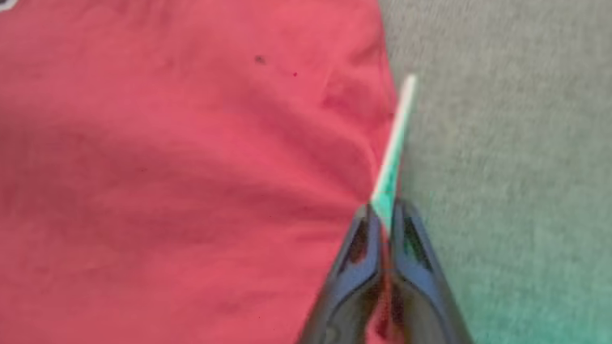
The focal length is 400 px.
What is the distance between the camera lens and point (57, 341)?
10.5 centimetres

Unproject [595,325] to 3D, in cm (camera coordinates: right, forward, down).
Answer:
(6.4, 7.8, 3.4)

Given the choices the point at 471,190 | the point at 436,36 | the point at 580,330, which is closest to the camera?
the point at 580,330

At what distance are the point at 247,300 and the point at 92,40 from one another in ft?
0.324

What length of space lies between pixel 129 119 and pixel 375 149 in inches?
2.72

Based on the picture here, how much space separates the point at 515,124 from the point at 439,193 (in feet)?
0.102

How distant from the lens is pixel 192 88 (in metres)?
0.126

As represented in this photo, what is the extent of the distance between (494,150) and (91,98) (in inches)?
4.57

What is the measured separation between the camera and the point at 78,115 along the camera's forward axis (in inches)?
4.85

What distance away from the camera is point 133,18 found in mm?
141

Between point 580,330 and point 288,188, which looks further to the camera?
point 288,188

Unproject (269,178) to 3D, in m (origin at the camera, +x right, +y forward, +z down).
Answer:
(-0.009, 0.107, 0.002)

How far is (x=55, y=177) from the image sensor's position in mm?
119

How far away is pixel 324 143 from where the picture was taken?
0.107 metres

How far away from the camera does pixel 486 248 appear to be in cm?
9.2

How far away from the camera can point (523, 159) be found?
0.100 m

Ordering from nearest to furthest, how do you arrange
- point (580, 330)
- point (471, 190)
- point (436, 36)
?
point (580, 330) < point (471, 190) < point (436, 36)

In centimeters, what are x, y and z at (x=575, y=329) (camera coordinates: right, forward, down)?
(5.9, 7.9, 3.5)

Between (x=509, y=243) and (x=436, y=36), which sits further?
(x=436, y=36)

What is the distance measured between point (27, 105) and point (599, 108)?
0.164 meters

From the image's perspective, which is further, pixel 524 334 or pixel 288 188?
pixel 288 188

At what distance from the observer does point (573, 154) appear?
0.320ft

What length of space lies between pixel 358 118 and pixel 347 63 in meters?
0.019
